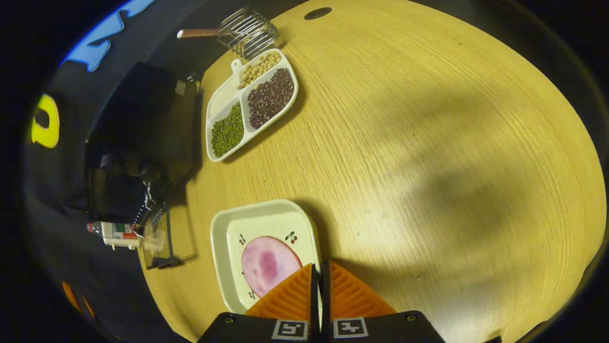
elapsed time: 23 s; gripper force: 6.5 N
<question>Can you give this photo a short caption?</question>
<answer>Gripper above a tray beside a divided dish</answer>
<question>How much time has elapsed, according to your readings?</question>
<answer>23 seconds have elapsed.</answer>
<question>Could you estimate how much farther the spot at pixel (184,124) is from the camera than the spot at pixel (425,123), in mm? A rough figure will do. Answer in JSON.</question>
<answer>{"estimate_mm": 162}</answer>
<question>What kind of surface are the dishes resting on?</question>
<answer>A light wooden tabletop</answer>
<question>Of the wooden table at (427,142) and the spot at pixel (256,97), which is a longer way from the camera? Answer in JSON.</question>
<answer>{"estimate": "spot at pixel (256,97)"}</answer>
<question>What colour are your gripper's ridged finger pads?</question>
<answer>They are orange.</answer>
<question>In this picture, how far from the camera is the spot at (232,235), in mm? A rough figure will do. Answer in JSON.</question>
<answer>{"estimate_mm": 198}</answer>
<question>Report the depth value at the spot at pixel (276,316). In mm, please. A rough figure will do. Answer in JSON.</question>
<answer>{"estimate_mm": 68}</answer>
